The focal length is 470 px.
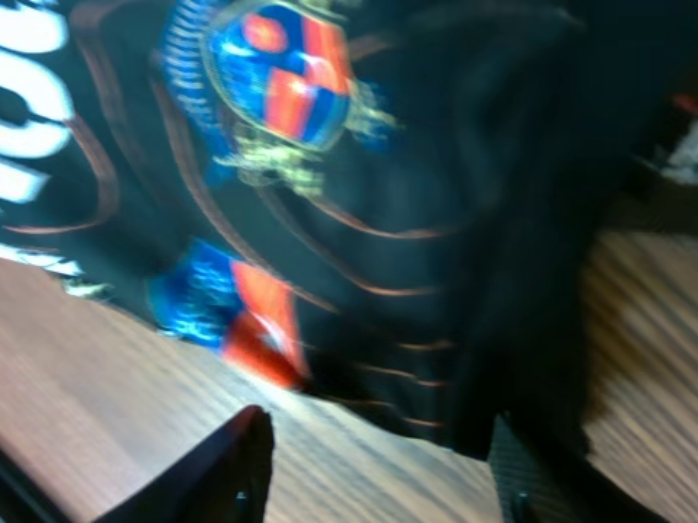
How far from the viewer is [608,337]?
98 millimetres

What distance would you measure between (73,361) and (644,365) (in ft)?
0.654

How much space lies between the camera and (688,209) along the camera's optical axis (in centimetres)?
8.3

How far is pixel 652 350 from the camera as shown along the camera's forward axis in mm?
95

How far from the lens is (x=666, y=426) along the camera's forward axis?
0.324ft

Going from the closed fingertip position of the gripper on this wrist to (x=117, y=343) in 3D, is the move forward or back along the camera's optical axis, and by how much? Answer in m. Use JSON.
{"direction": "forward", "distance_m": 0.083}

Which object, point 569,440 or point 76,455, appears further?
point 76,455

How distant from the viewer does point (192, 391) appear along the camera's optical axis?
0.168 meters

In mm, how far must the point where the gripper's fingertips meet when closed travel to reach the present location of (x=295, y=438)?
66

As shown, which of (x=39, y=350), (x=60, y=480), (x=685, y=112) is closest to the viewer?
(x=685, y=112)

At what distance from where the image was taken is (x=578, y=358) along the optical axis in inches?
4.00

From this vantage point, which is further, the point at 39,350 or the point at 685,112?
the point at 39,350

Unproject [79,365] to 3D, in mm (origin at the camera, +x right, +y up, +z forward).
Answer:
(-107, -41, 194)

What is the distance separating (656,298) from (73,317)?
0.190 metres

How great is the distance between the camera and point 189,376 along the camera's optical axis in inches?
6.52

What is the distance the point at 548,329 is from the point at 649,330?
20 millimetres

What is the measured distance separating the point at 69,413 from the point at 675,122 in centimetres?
23.9

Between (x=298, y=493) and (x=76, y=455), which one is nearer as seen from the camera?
(x=298, y=493)

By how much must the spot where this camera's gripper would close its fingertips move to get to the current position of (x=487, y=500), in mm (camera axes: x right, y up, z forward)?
(32, -32, 33)

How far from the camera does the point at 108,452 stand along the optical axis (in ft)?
0.684

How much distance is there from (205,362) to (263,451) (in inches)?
2.88

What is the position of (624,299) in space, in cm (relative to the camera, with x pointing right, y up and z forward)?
(5.7, -0.8, 9.4)

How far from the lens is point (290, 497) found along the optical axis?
16.5 centimetres

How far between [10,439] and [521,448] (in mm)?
266

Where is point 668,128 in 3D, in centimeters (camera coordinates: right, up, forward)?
(5.6, 2.3, 7.8)

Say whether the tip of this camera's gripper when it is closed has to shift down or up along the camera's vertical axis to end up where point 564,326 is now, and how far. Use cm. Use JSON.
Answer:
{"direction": "up", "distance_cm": 2.0}

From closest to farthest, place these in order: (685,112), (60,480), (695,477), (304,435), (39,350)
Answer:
(685,112)
(695,477)
(304,435)
(39,350)
(60,480)
